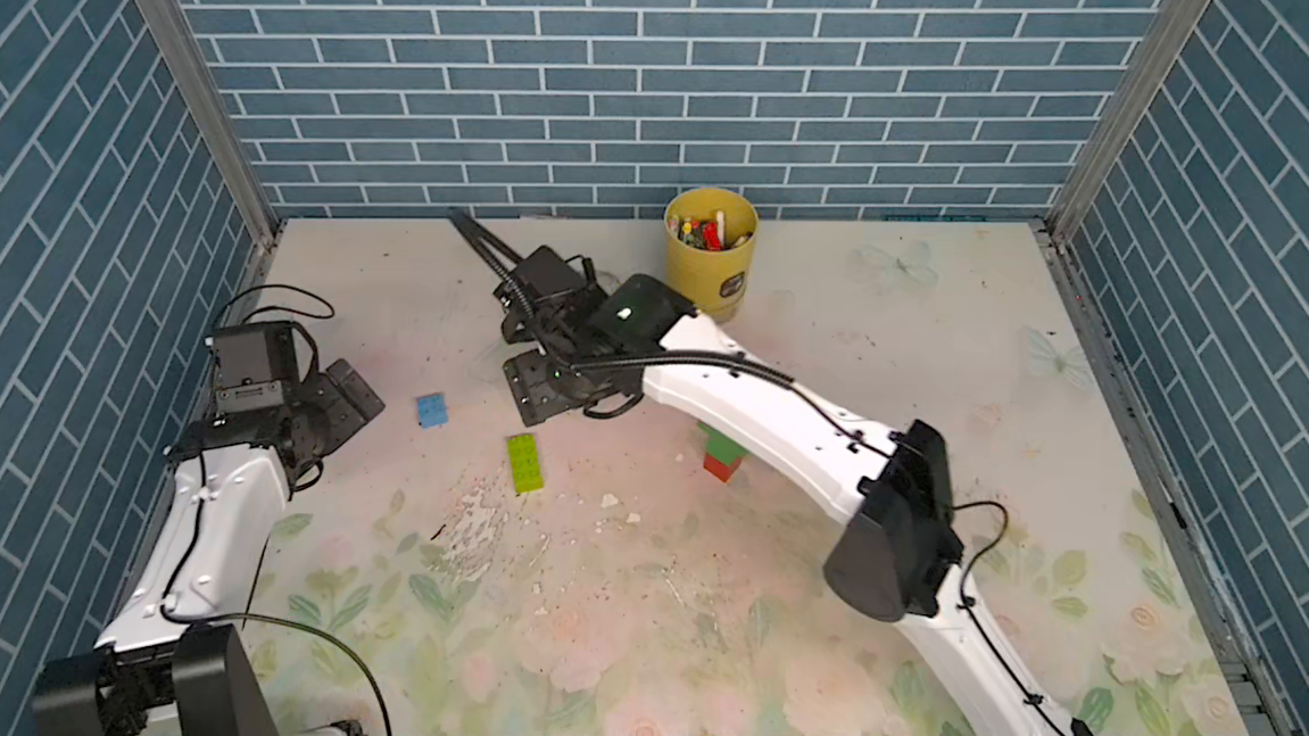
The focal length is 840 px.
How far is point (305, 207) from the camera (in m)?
1.25
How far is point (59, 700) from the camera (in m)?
0.41
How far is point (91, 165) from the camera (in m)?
0.88
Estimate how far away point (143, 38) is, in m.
0.98
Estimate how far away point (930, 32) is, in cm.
103.3
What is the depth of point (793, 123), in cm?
114.4
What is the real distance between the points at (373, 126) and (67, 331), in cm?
45.5
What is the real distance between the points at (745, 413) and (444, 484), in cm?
50.6
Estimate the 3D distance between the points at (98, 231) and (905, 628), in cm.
86.9
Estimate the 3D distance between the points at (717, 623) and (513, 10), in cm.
73.4
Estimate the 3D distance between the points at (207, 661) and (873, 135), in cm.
100.6
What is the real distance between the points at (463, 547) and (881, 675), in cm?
45.8
